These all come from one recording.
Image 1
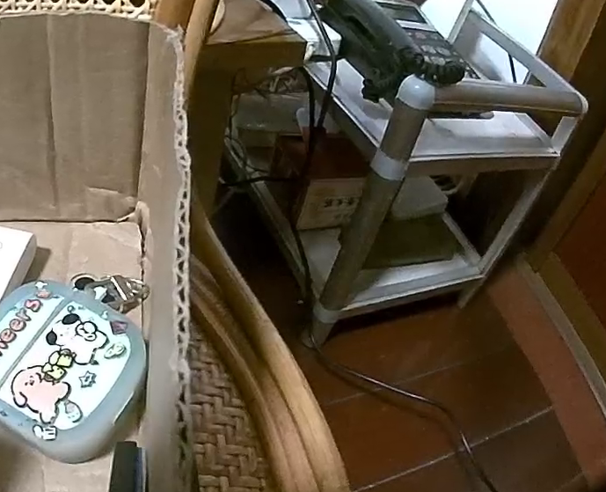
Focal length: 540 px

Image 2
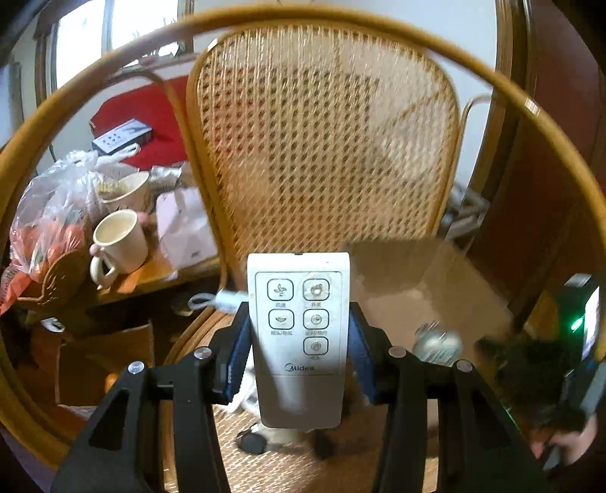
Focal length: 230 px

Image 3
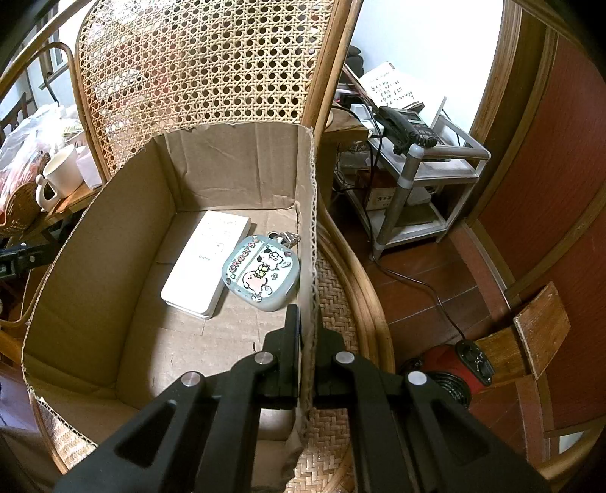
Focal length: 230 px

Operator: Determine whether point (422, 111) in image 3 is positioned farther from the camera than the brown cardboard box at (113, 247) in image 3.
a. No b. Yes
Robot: b. Yes
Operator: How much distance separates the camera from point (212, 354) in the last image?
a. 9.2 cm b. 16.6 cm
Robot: b. 16.6 cm
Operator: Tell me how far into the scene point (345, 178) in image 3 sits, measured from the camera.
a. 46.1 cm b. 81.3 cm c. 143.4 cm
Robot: b. 81.3 cm
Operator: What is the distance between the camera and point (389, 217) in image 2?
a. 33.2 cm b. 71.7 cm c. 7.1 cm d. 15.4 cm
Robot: a. 33.2 cm
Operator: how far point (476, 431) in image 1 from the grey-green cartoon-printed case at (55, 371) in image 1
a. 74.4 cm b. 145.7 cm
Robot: a. 74.4 cm
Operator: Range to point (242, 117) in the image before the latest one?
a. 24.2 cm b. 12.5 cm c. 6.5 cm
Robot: a. 24.2 cm
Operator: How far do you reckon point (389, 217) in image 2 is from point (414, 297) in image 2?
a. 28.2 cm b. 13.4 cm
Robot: b. 13.4 cm
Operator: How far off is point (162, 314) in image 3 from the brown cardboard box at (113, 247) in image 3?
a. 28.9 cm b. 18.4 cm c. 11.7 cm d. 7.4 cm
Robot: d. 7.4 cm
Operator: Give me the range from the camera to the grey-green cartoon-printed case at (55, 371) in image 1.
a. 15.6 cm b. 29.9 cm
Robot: a. 15.6 cm
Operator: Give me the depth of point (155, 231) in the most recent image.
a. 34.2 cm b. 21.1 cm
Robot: b. 21.1 cm
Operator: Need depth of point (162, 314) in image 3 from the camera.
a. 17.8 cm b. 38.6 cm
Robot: a. 17.8 cm
